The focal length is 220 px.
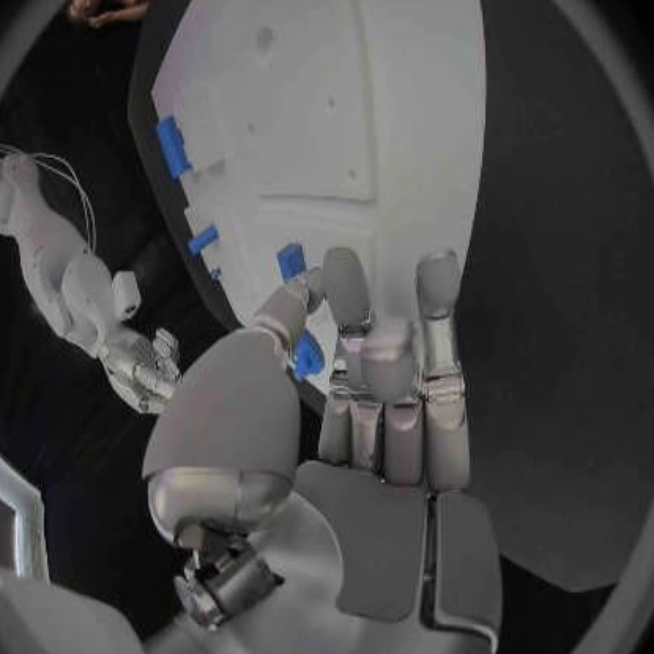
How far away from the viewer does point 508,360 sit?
0.104m

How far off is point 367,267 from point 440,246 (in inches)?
1.76

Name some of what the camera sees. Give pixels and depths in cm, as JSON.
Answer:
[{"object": "small blue peg", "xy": [306, 358], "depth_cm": 24.6}]

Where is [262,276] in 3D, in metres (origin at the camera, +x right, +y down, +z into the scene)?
(-0.075, -0.048, 0.245)

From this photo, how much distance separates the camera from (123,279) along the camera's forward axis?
21.4 centimetres

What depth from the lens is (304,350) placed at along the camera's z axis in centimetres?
24.0

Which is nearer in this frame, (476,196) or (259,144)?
(476,196)

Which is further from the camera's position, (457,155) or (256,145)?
(256,145)

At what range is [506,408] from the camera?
0.391 ft

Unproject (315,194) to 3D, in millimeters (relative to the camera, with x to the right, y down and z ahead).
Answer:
(-6, -65, 124)

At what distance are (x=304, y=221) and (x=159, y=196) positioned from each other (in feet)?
1.729

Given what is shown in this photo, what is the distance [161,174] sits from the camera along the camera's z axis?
0.331 metres

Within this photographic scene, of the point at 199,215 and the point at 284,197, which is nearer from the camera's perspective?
the point at 284,197

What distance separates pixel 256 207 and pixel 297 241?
5.3cm

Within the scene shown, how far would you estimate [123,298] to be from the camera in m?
0.211

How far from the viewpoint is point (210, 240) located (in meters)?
0.227

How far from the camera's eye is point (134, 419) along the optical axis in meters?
0.762

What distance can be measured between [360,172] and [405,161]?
23 millimetres
